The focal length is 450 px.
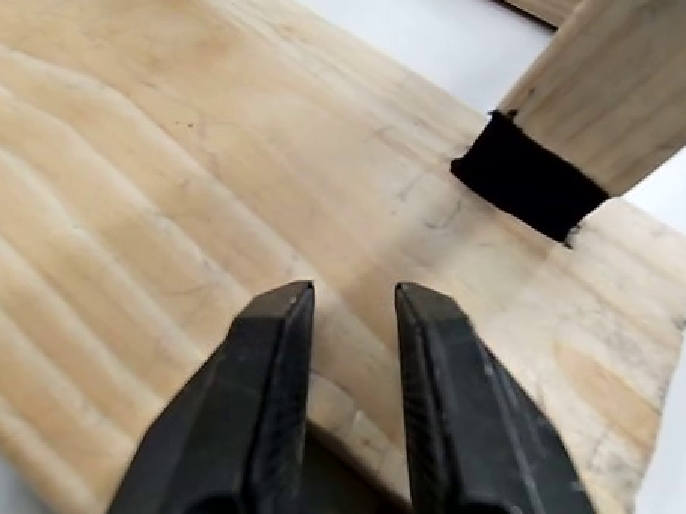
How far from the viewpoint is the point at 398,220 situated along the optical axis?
0.400 ft

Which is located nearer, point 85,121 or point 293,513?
point 293,513

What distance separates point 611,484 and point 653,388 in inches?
1.08

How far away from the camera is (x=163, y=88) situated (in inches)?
5.29

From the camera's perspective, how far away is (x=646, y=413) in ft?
0.337

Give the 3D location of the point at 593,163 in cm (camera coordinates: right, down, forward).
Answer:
(6.6, -2.5, 12.1)

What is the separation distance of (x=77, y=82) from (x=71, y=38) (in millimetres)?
21

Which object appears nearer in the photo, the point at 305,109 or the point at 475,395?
the point at 475,395

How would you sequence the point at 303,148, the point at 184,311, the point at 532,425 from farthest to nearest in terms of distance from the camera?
the point at 303,148
the point at 184,311
the point at 532,425

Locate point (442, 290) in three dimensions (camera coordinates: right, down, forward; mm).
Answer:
(25, 8, 113)

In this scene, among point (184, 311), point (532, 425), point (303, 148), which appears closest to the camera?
point (532, 425)

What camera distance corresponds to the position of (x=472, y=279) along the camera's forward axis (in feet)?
0.379

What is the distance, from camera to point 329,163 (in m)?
0.129

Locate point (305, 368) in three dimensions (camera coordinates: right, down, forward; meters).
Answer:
(-0.007, 0.021, 0.084)

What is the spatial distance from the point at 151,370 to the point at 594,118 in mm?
122

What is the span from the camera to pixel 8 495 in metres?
0.094

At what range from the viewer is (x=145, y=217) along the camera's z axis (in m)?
0.110

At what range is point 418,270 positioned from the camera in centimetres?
11.5

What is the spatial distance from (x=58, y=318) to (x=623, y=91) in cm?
13.7

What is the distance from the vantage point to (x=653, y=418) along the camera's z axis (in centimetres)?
10.3

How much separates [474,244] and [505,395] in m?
0.062

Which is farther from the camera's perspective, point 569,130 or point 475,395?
point 569,130

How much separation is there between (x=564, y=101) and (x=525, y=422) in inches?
3.58
